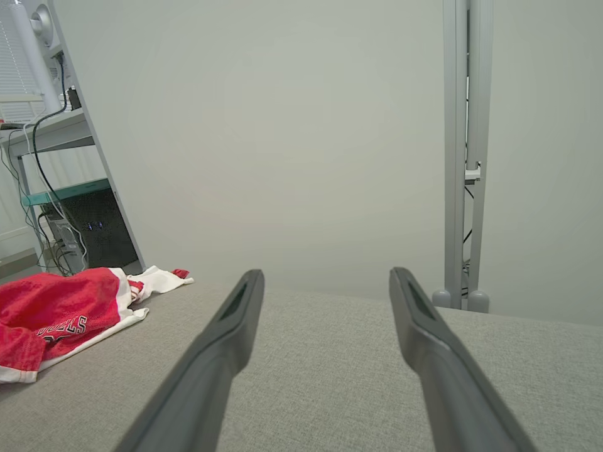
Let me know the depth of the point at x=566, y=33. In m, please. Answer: The point at x=566, y=33 sits about 0.421 m away.
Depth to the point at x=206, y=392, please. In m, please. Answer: 0.064 m, roughly.
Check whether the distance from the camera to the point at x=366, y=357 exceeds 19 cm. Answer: yes
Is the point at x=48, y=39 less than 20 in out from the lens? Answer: no
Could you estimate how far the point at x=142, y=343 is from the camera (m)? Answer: That's 0.378 m.
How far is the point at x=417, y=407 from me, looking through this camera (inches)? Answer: 8.7 in.
